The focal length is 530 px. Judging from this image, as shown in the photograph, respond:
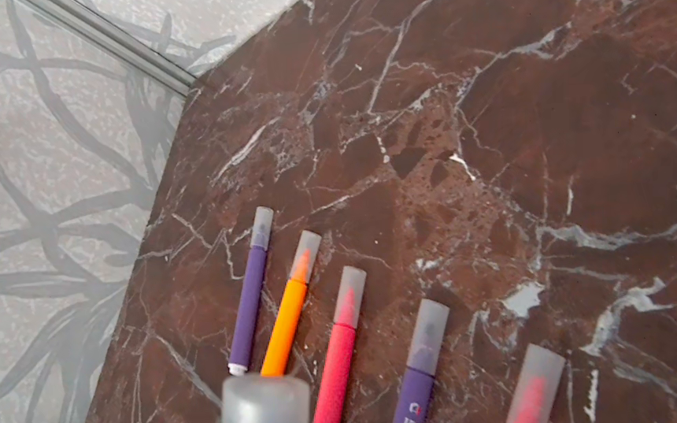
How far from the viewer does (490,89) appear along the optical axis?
14.03 inches

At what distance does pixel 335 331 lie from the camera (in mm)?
358

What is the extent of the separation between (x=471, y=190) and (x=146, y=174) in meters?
0.597

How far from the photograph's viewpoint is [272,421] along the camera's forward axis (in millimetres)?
92

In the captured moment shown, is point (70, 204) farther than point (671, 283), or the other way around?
point (70, 204)

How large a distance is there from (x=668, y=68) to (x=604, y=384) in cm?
14.4

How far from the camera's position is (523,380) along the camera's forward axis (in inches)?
10.41

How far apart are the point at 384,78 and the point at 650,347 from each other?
0.867ft

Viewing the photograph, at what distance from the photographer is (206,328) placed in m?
0.501

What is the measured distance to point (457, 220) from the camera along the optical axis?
339 mm

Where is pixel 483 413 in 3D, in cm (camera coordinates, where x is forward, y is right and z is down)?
(28.6, 6.8, 9.1)

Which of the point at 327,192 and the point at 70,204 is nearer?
the point at 327,192

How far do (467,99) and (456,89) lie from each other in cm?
1.3

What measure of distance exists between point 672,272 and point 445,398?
120 millimetres

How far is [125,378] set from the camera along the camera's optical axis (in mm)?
589

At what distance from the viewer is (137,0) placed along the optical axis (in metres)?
0.712

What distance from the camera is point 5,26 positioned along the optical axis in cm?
67.4

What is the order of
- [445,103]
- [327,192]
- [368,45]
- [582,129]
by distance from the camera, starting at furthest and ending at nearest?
[368,45]
[327,192]
[445,103]
[582,129]

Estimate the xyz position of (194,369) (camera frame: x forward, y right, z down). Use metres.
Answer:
(0.489, -0.135, 0.134)

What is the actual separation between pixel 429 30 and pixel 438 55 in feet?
0.099

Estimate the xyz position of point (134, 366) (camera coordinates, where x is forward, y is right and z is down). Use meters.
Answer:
(0.584, -0.232, 0.160)

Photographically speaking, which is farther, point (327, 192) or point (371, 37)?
point (371, 37)

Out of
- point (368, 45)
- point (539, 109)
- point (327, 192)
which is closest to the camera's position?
point (539, 109)
